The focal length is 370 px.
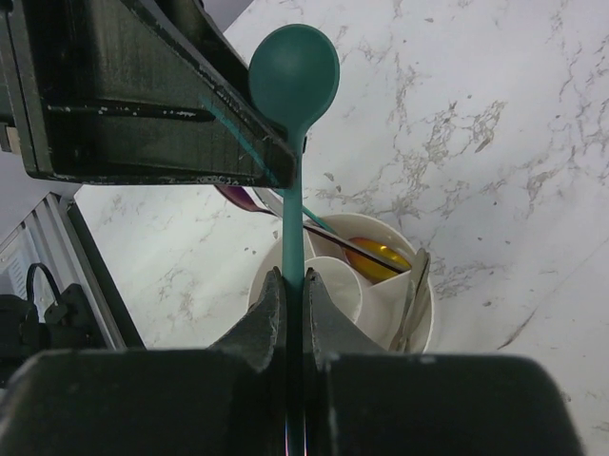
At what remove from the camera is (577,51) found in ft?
1.195

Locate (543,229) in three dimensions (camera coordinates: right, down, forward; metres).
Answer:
(0.212, 0.001, 0.325)

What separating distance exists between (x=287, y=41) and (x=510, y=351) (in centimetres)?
29.5

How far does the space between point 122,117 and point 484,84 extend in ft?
1.267

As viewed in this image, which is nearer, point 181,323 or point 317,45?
point 317,45

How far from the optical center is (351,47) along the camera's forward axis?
19.00 inches

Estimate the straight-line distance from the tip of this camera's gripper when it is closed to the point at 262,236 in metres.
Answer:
0.298

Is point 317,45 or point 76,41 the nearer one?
point 76,41

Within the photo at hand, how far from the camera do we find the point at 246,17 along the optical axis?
592 mm

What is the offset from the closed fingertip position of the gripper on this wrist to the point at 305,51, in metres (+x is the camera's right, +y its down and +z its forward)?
(0.003, -0.097, 0.010)

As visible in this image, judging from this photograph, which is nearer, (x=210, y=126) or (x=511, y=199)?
(x=210, y=126)

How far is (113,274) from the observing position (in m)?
0.526

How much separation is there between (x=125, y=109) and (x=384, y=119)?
0.353 m

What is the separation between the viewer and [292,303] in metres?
0.109

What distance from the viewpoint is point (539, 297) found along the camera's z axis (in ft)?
1.017

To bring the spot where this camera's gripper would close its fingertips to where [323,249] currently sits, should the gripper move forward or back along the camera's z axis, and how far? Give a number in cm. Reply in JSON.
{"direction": "forward", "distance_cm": 16.6}

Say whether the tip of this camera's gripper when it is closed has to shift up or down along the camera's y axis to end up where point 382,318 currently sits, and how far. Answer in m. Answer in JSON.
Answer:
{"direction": "down", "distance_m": 0.047}

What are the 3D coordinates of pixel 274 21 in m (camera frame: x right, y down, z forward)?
(-0.043, -0.316, 0.562)

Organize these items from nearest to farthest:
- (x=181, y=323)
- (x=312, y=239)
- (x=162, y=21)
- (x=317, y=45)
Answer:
(x=162, y=21)
(x=317, y=45)
(x=312, y=239)
(x=181, y=323)

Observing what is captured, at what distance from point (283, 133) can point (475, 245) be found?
10.06 inches

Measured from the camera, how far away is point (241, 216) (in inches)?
18.35

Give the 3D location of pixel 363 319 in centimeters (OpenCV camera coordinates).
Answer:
(4.2, 6.2, 25.5)

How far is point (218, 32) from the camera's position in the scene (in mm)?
169

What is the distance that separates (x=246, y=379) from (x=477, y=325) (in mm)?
330

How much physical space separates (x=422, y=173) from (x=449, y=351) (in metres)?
0.178

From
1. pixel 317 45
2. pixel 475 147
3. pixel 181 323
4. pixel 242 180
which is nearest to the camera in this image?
pixel 242 180

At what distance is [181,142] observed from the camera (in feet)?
0.423
